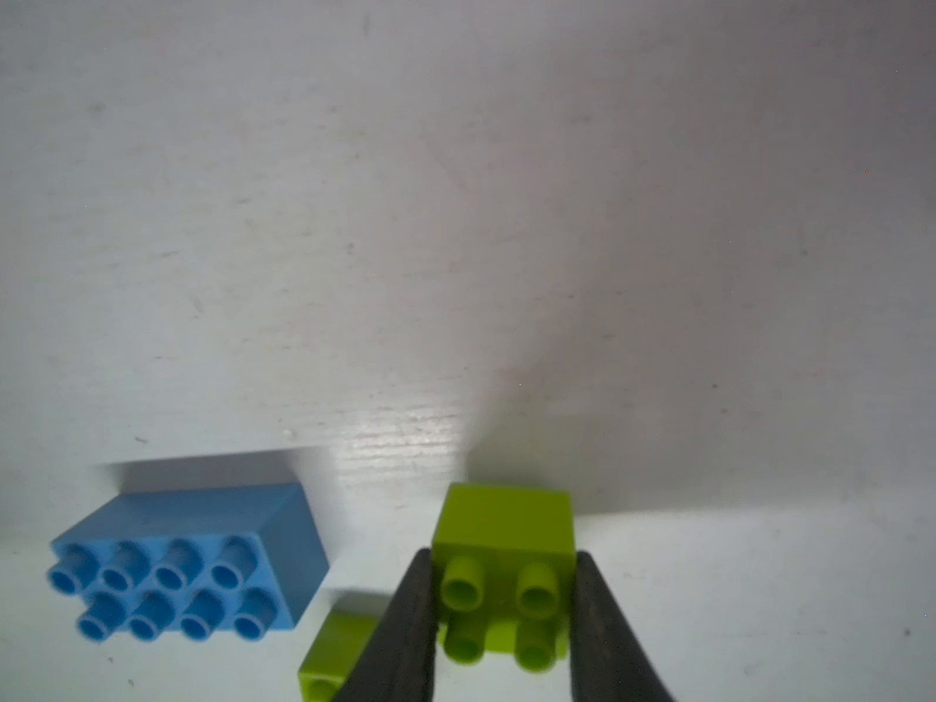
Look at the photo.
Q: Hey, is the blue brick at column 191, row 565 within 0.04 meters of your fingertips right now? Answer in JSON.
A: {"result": false}
